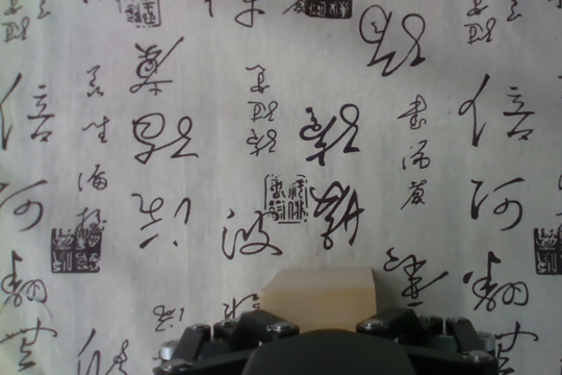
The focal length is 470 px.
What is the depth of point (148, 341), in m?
0.30
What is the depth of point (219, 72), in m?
0.31
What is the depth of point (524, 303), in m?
0.29
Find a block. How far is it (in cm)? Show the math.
Position in the image: (325, 298)
Opposite edges: (260, 302), (375, 299)
Span in pixels = √((375 − 260)² + (302 − 299)²) = 115 px
True span ≈ 5.9 cm
Distance from the camera = focal length × true span ÷ span in pixels = 470 × 5.9 ÷ 115 = 24.1 cm
